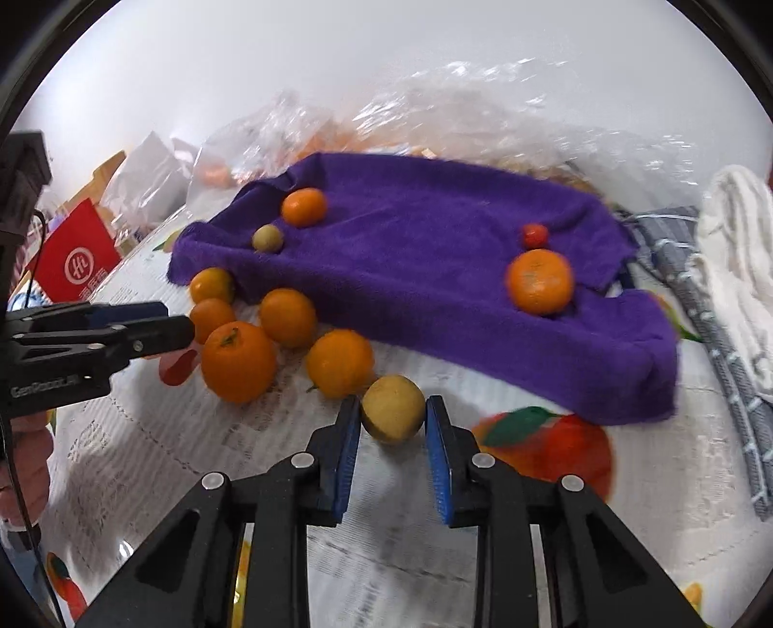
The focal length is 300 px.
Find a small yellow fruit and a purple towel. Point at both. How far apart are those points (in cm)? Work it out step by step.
Small yellow fruit: pixel (394, 408), depth ≈ 10.6 cm
Purple towel: pixel (435, 300), depth ≈ 13.6 cm
Gap in the image plane ≈ 4.6 cm
Depth gap = 13.6 - 10.6 = 3.0 cm
Straight-line distance = √(gap in the image plane² + depth gap²) = √(4.6² + 3.0²) = 5.5 cm
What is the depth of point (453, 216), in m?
0.247
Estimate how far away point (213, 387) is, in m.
0.127
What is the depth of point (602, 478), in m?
0.104
